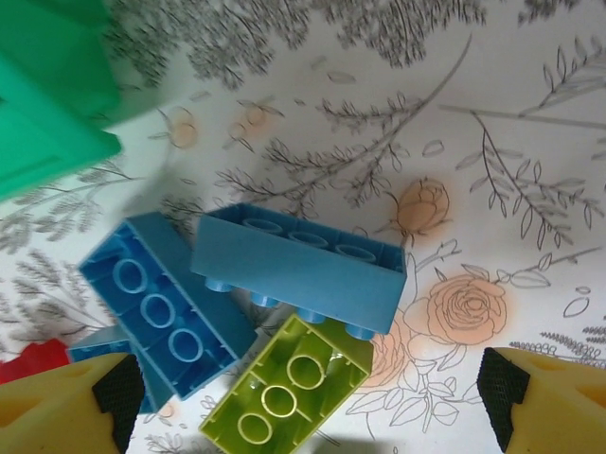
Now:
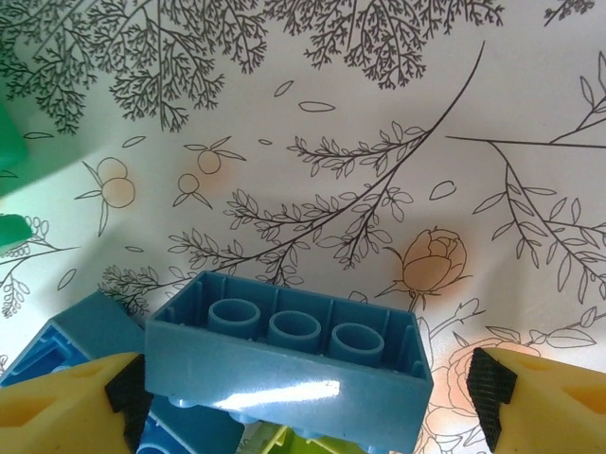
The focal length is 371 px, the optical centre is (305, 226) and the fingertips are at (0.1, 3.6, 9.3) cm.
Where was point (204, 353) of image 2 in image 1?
[241, 240]
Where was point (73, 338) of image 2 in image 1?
[139, 235]
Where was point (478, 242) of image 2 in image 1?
[459, 192]
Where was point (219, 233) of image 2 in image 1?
[256, 172]
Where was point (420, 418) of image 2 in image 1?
[395, 305]
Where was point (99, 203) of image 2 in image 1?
[167, 143]
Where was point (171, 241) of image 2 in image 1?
[218, 177]
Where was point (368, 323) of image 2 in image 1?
[366, 249]
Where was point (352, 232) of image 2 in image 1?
[360, 178]
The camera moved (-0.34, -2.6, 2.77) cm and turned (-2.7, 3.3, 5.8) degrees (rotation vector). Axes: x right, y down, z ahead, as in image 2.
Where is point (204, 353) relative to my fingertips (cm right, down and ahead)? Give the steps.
In image 1: (241, 240)
Lens distortion: small
Without the rotation = (241, 240) rotated by (2.7, -3.3, -5.8) degrees = (220, 230)
Parallax in y = 230 − 353 = -123 px
Pixels from centre = 230 − 226 = 4 px
Depth = (focal length × move down − pixels from centre × move ahead) ÷ parallax = (371 × (-2.6) − 4 × 2.77) ÷ (-123) = (-964.6 − 11.08) ÷ (-123) = -975.68 ÷ (-123) = 7.9 cm
Right of the camera = (x − centre x) × depth ÷ focal length = (204 − 305) × 7.9 ÷ 371 = -2.2 cm
Down from the camera = (y − centre y) × depth ÷ focal length = (353 − 226) × 7.9 ÷ 371 = 2.7 cm
From the fingertips = (right, down, depth) − fingertips = (-2.2, 2.7, 7.9) − (0.1, 3.6, 9.3) = (-2.3, -0.9, -1.4) cm
Is that point where the fingertips would close? maybe
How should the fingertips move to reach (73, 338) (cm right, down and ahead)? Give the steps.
In image 1: (139, 235)
Lens distortion: small
Without the rotation = (139, 235) rotated by (2.7, -3.3, -5.8) degrees = (114, 236)
Parallax in y = 236 − 338 = -102 px
Pixels from centre = 236 − 226 = 10 px
Depth = (focal length × move down − pixels from centre × move ahead) ÷ parallax = (371 × (-2.6) − 10 × 2.77) ÷ (-102) = (-964.6 − 27.7) ÷ (-102) = -992.3 ÷ (-102) = 9.7 cm
Right of the camera = (x − centre x) × depth ÷ focal length = (73 − 305) × 9.7 ÷ 371 = -6.1 cm
Down from the camera = (y − centre y) × depth ÷ focal length = (338 − 226) × 9.7 ÷ 371 = 2.9 cm
From the fingertips = (right, down, depth) − fingertips = (-6.1, 2.9, 9.7) − (0.1, 3.6, 9.3) = (-6.2, -0.7, 0.4) cm
Is that point where the fingertips would close? no
